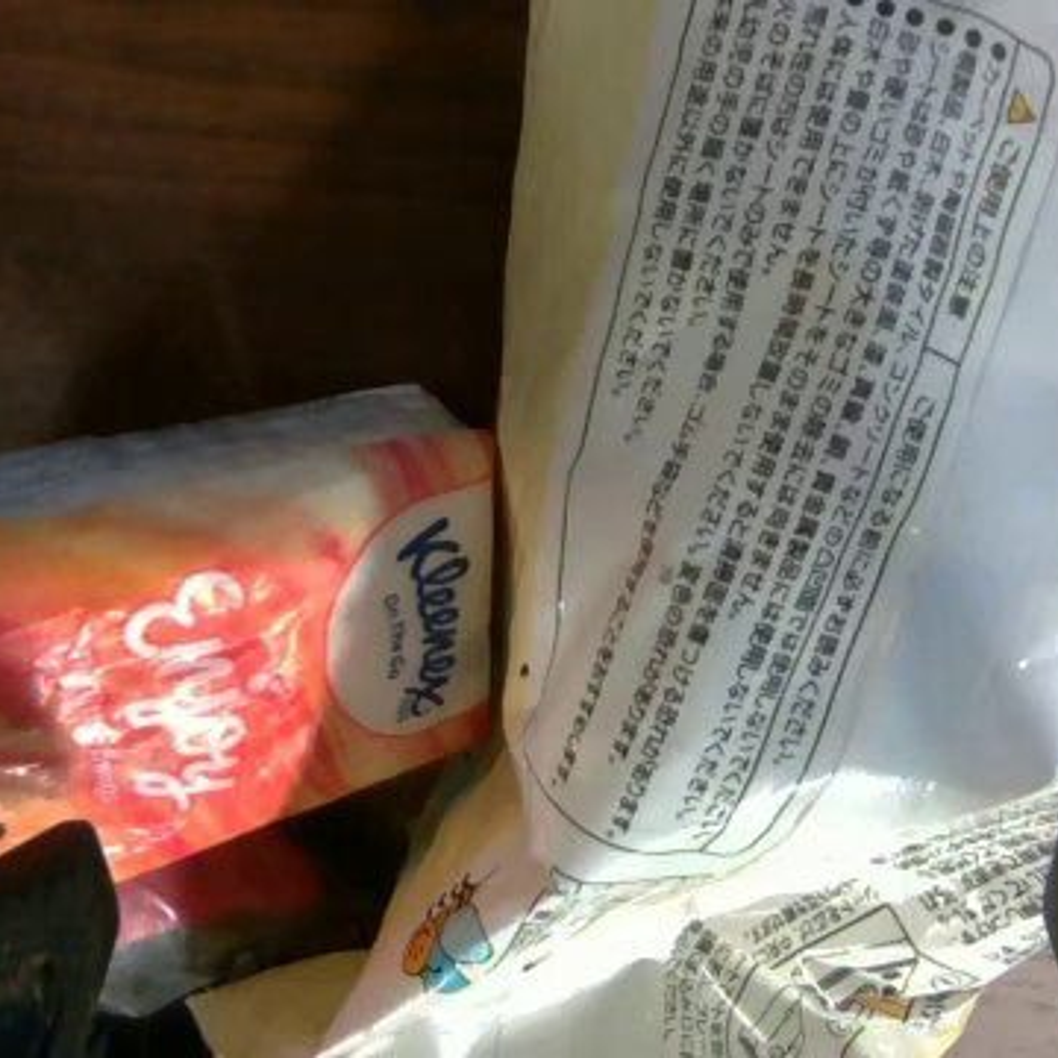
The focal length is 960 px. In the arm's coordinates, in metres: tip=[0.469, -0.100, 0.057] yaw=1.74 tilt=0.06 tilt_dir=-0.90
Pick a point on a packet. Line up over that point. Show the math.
Packet: pixel (145, 627)
Spot straight below the gripper: (578, 857)
Offset right in the picture ≈ -0.047 m
Offset up in the picture ≈ 0.016 m
Picture right, in the arm's axes = (cos(yaw), sin(yaw)) = (cos(1.74), sin(1.74)) = (-0.168, 0.986)
Picture up, in the arm's axes = (-sin(yaw), cos(yaw)) = (-0.986, -0.168)
Move = offset right × picture right + offset up × picture up = -0.047 × (-0.168, 0.986) + 0.016 × (-0.986, -0.168) = (-0.008, -0.049) m
Goal = tip + move = (0.469, -0.100) + (-0.008, -0.049) = (0.461, -0.149) m
Distance to move = √((-0.008)² + (-0.049)²) = 0.050 m
Lined up before the move (within 0.02 m)? 0.050 ≥ 0.02, so no
